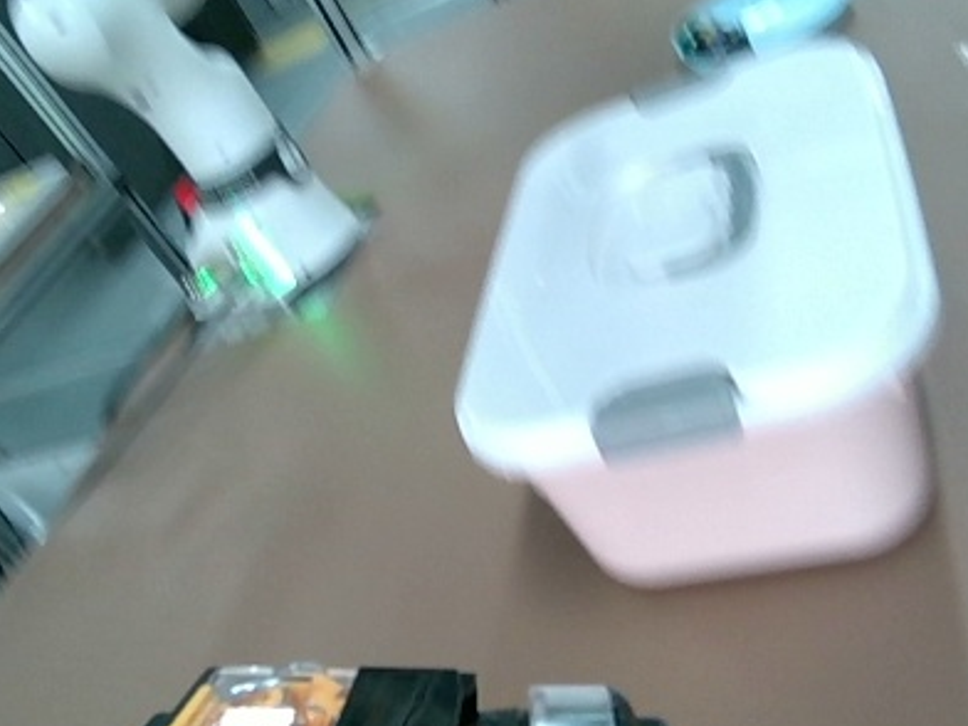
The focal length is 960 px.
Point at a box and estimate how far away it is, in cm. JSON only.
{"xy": [705, 327], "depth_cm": 48.9}
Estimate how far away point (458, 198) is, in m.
1.053
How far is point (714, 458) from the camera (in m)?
0.442
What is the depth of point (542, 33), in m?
1.317
